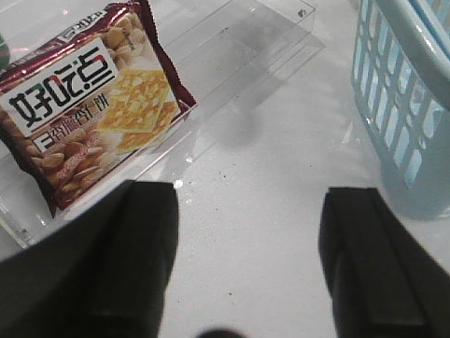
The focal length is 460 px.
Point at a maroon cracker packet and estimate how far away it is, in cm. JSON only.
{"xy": [99, 95], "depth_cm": 34.4}
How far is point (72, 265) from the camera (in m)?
0.076
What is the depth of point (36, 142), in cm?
32.3
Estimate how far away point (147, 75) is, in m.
0.371
